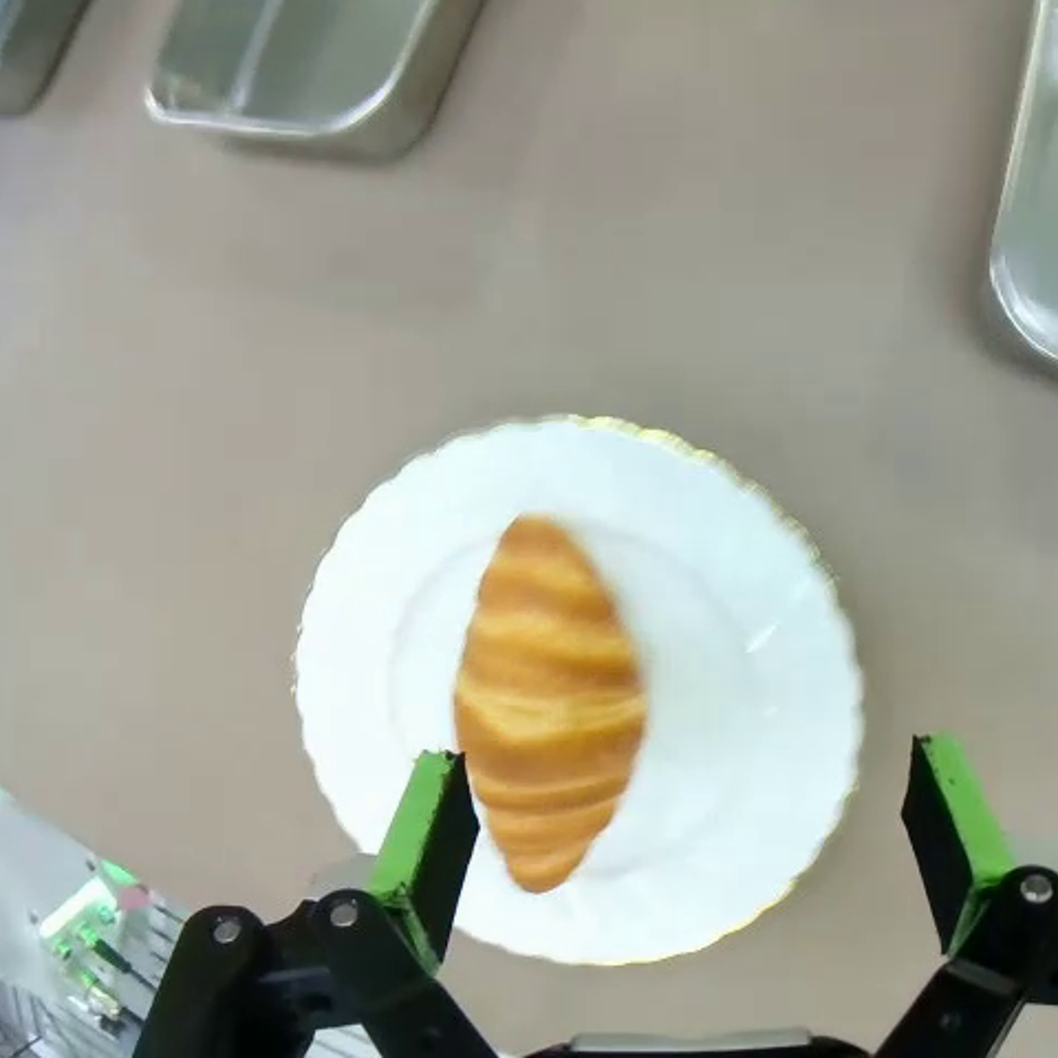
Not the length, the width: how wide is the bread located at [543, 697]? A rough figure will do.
0.07 metres
